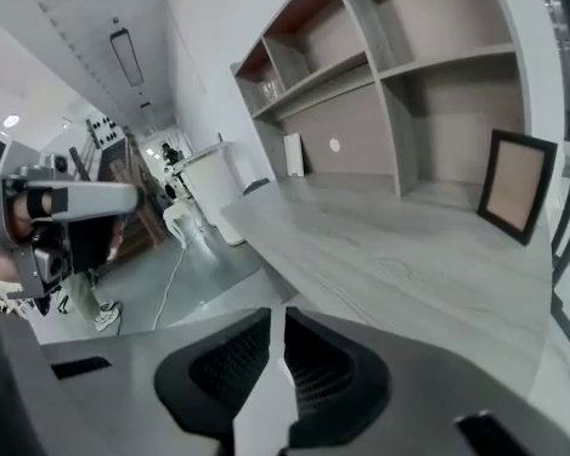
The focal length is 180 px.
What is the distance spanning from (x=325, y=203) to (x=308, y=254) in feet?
0.70

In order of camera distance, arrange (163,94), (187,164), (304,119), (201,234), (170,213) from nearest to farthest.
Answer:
(304,119) → (187,164) → (170,213) → (201,234) → (163,94)

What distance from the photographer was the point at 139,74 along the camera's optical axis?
5.279 feet

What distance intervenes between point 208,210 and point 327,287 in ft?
4.44

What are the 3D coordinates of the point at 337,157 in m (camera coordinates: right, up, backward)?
(0.206, 0.274, -0.671)

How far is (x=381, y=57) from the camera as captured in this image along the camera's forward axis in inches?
10.22

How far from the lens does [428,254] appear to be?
0.24 m

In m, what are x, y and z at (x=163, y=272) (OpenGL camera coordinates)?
(-1.156, -0.444, -1.538)

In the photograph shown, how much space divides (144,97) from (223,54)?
3.55 m

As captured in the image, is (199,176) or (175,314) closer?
(175,314)

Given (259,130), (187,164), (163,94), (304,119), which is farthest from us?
(163,94)

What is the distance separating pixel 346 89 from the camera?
44.9cm

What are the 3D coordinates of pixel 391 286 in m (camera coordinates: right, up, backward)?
(0.147, -0.082, -0.229)

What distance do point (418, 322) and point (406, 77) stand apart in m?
0.50

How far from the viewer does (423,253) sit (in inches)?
9.77

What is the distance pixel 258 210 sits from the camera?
2.199 feet

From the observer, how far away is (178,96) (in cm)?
257.1

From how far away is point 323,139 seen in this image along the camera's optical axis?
0.67 metres

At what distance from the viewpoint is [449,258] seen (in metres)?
0.22

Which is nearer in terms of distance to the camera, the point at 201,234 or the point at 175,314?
the point at 175,314

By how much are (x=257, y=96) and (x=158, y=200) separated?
358.0 centimetres

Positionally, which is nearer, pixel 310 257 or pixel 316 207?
pixel 310 257

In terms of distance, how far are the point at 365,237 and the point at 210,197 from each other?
49.56 inches
